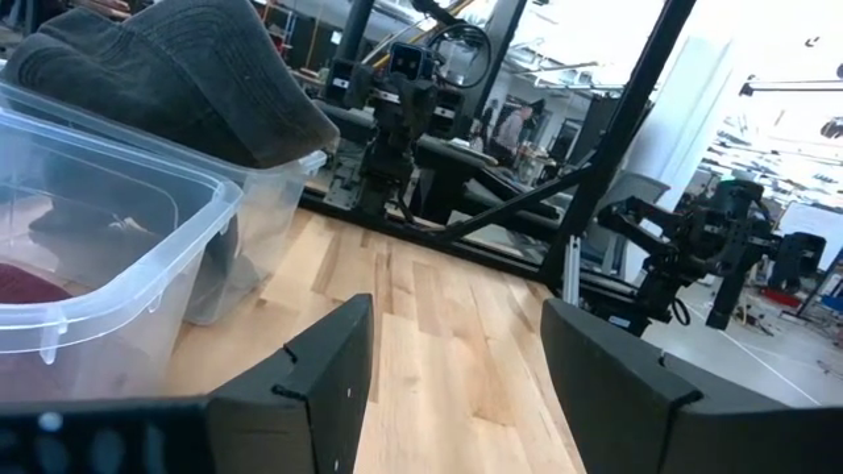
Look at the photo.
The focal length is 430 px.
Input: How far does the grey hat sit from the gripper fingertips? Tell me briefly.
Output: Roughly 297 mm.
